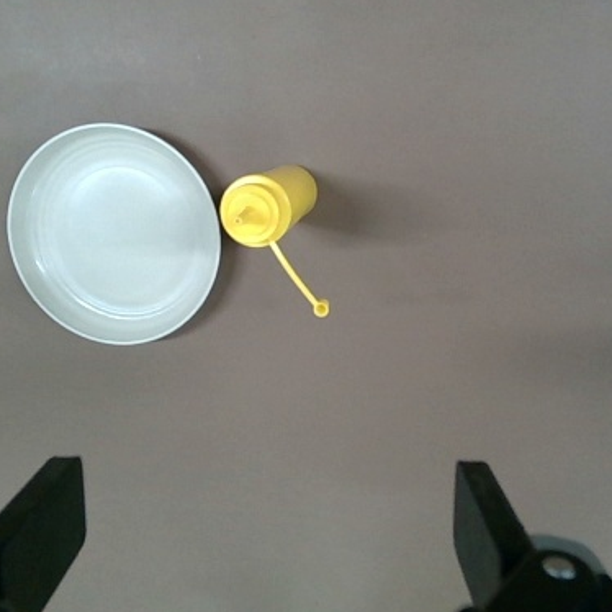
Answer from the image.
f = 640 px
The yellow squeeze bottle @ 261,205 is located 26 centimeters from the end effector's fingertips.
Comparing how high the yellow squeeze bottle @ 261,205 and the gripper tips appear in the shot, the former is higher.
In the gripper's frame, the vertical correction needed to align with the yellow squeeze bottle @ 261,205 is 6 centimeters up.
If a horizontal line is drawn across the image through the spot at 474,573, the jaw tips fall above it.
